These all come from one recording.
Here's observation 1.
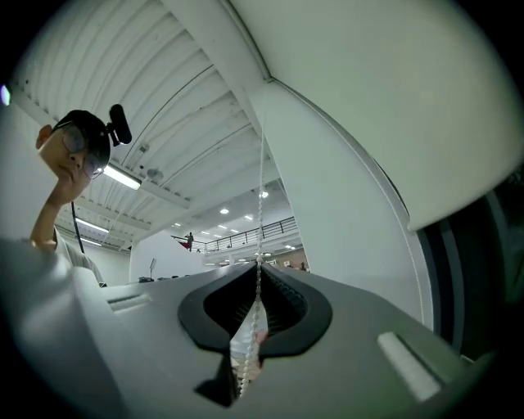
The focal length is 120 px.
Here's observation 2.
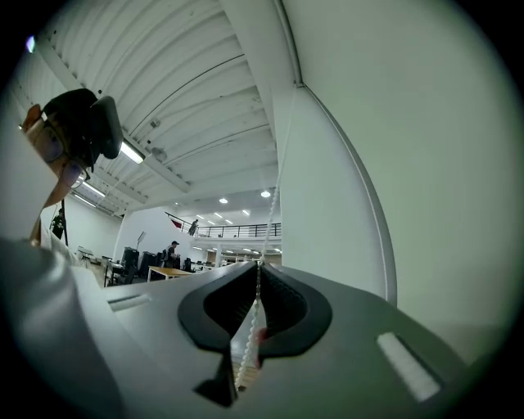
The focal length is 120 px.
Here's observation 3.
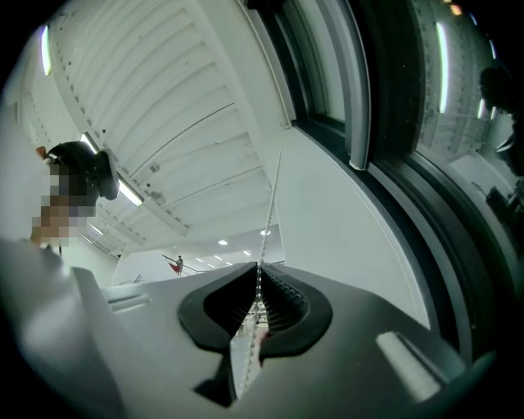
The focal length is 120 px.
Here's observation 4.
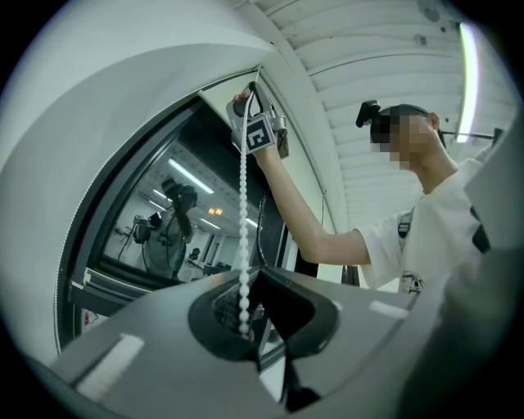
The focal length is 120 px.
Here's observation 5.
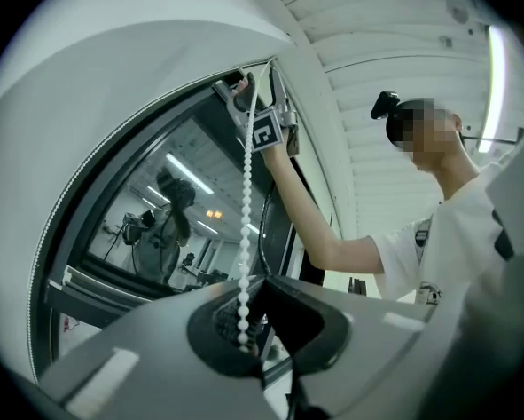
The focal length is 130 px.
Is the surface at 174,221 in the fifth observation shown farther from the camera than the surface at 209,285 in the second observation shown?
yes

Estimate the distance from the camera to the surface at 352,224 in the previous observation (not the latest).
273 centimeters

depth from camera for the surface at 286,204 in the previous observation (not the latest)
26 centimeters

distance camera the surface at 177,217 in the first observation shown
225 centimeters

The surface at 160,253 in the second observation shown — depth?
384 centimeters

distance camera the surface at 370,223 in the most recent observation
226 centimeters

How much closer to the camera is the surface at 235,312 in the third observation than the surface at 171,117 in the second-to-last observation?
21 centimeters

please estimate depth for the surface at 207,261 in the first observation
547 centimeters

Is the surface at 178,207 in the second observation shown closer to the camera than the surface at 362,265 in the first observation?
no

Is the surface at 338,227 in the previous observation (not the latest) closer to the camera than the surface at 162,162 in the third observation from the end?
no

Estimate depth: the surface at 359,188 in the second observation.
22 centimeters

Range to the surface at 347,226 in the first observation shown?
20 centimeters

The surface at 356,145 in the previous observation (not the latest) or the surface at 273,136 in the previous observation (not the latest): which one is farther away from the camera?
the surface at 356,145 in the previous observation (not the latest)

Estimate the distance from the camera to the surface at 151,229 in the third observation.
217 centimeters

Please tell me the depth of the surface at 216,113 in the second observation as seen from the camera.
102 centimeters

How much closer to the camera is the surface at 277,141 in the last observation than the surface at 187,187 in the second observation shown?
193 centimeters

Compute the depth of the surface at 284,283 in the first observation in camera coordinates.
7 centimeters

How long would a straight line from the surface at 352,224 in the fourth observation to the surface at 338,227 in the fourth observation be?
55 centimeters

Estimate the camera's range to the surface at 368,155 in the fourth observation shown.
122 centimeters

